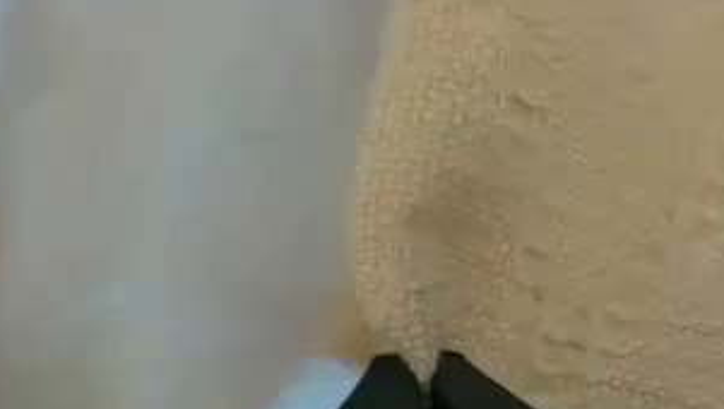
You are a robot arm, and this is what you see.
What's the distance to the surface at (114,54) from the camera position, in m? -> I'd estimate 0.189 m.
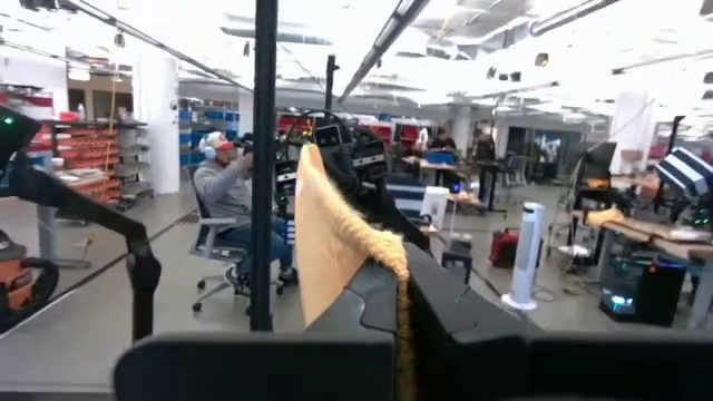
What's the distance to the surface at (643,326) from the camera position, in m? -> I'd estimate 2.916 m.
